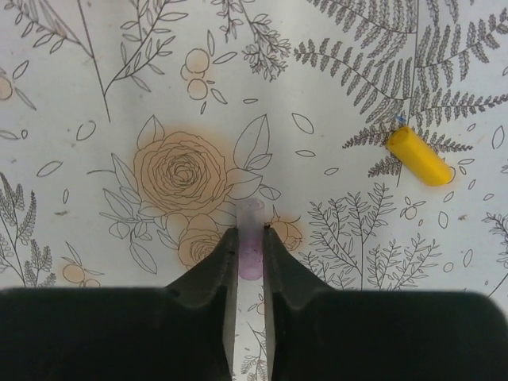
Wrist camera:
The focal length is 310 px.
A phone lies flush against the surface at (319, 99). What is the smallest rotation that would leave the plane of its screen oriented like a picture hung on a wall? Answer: approx. 90°
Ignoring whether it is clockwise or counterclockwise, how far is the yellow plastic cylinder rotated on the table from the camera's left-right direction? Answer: approx. 40°
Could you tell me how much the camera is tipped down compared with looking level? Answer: approx. 67°
